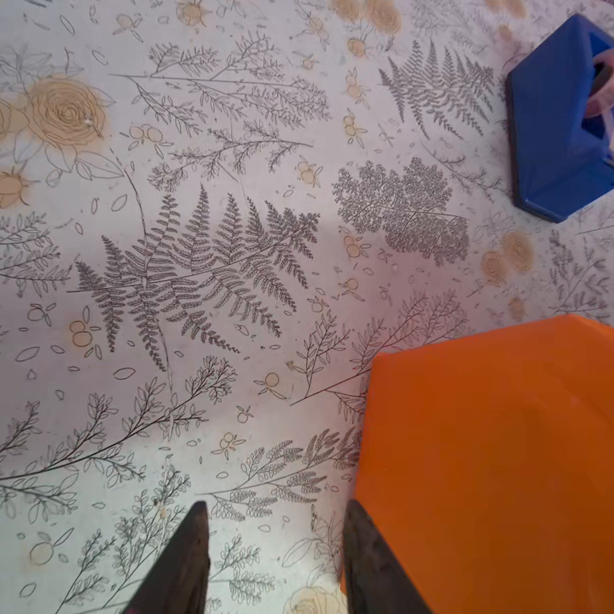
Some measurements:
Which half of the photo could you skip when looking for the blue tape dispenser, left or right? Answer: left
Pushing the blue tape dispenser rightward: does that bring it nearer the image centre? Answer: no
